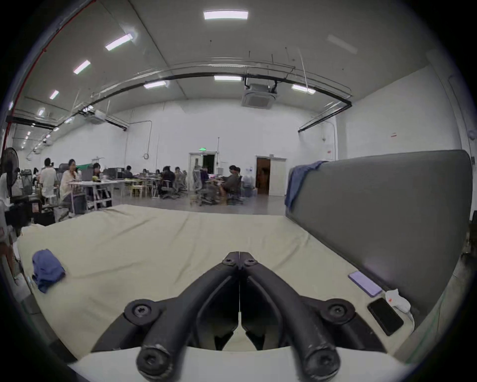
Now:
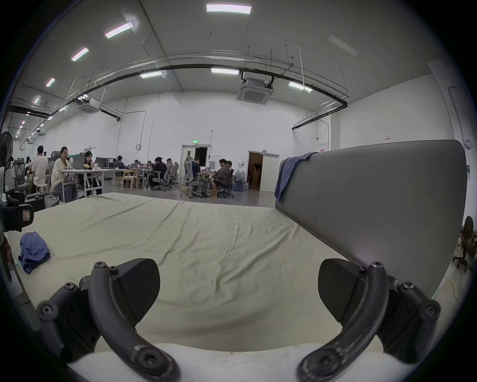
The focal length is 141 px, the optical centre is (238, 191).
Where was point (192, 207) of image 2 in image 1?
[203, 219]
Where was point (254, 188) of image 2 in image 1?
[263, 192]
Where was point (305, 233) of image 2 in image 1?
[316, 243]
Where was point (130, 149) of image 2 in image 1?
[137, 159]
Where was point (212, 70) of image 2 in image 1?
[215, 78]
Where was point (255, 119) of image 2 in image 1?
[260, 125]
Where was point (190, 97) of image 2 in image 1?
[195, 105]
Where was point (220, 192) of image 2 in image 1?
[229, 198]
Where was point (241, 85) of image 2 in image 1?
[244, 91]
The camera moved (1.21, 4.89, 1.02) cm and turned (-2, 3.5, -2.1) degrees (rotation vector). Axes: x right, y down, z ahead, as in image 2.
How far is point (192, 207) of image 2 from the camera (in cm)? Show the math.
Same point in image 1: (203, 219)
Lens distortion: small
With the camera's turn undone = (203, 219) rotated by (2, -3.5, 2.1) degrees = (193, 213)
Disparity in y = 213 − 207 = 6 px, too small to triangulate
Depth by eye ≈ 115.4 cm
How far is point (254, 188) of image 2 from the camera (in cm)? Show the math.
Same point in image 1: (263, 192)
Lens distortion: small
With the camera's turn undone = (263, 192) rotated by (2, -3.5, 2.1) degrees = (254, 188)
Disparity in x = 254 − 254 = 0 px, too small to triangulate
Depth by eye ≈ 758.7 cm
